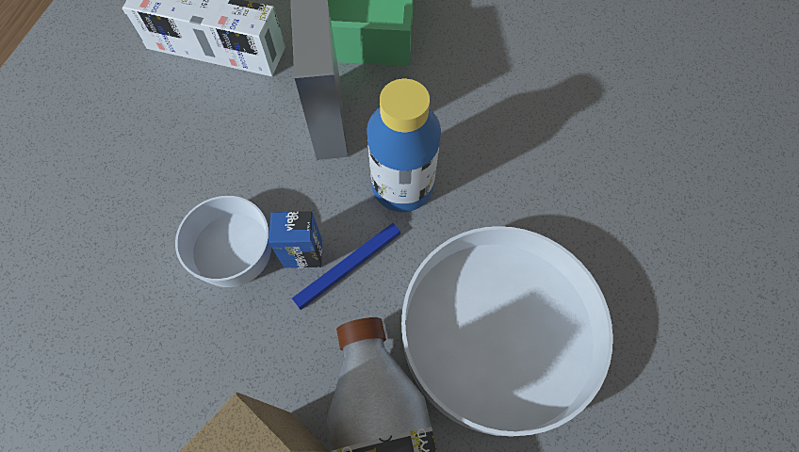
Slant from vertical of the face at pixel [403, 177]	0 deg
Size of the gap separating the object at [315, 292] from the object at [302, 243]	0.008 m
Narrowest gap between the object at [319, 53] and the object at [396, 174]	0.026 m
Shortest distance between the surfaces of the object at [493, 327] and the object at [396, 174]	0.043 m
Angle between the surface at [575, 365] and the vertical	90 deg
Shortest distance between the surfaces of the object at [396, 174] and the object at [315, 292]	0.013 m
